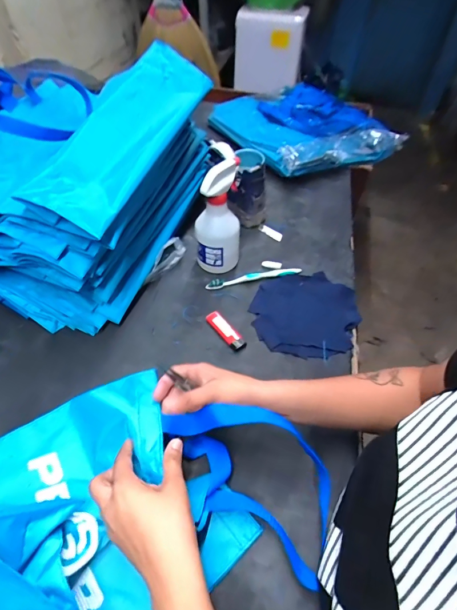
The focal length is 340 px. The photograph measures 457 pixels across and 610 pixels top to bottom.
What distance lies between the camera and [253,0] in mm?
1578

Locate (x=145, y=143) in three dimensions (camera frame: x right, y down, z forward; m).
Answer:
(-0.124, -0.243, 0.507)

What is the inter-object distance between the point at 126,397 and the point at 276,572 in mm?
255

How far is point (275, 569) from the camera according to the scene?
353mm

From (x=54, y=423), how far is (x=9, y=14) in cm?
139.2

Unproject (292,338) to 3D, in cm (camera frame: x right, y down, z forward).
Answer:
(10.2, 5.3, 53.5)

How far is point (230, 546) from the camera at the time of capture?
361mm

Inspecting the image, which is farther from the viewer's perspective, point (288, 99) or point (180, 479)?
point (288, 99)

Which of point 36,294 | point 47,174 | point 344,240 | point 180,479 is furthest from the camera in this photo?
point 344,240

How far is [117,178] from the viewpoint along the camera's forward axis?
0.457 metres

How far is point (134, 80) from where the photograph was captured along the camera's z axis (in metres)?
0.526

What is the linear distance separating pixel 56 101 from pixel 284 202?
0.522 m

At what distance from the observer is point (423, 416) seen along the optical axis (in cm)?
24.4

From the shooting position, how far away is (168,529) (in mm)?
278

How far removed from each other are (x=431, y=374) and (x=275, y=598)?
28.1cm

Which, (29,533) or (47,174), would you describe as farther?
(47,174)

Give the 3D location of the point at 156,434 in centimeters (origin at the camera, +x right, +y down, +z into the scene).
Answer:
(-8.1, 14.4, 37.5)

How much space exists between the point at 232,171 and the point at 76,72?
1.063 metres

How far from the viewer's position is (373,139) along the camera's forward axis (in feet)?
3.003

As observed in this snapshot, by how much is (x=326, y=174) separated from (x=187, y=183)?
0.384 metres

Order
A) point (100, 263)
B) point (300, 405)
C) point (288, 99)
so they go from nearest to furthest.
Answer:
1. point (300, 405)
2. point (100, 263)
3. point (288, 99)

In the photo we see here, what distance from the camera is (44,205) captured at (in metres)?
0.400

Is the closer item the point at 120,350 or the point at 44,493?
the point at 44,493
